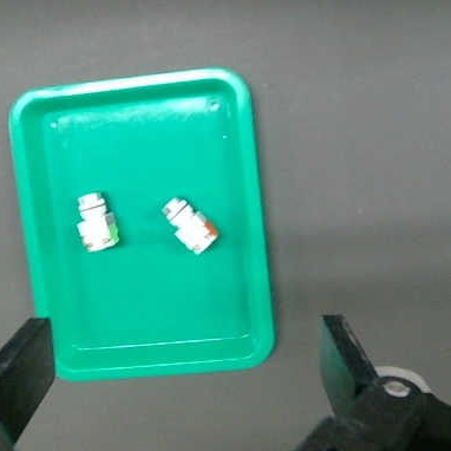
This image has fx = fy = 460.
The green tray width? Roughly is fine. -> 26 centimeters.
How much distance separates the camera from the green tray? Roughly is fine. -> 54 centimeters.
